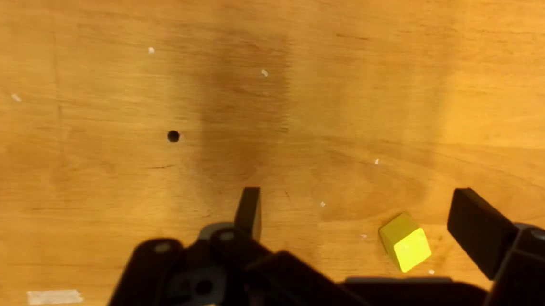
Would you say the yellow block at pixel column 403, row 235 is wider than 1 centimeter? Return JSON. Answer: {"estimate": true}
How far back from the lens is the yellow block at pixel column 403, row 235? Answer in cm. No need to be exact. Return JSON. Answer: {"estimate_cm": 30}
